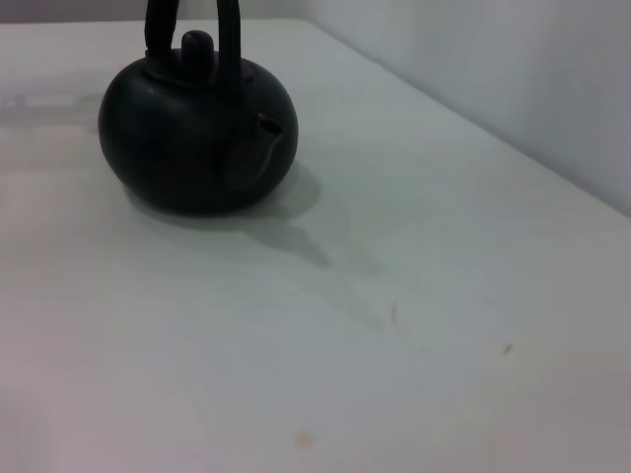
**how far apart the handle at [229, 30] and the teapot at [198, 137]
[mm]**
63 millimeters

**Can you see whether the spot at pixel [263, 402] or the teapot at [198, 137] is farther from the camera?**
the teapot at [198, 137]

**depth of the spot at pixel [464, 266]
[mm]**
374 millimeters

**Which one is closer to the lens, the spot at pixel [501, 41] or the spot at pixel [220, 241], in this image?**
the spot at pixel [220, 241]

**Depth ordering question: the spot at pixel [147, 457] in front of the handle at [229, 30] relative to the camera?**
yes

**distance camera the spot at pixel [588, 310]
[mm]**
347 millimeters

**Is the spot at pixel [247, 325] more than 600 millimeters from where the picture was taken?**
no

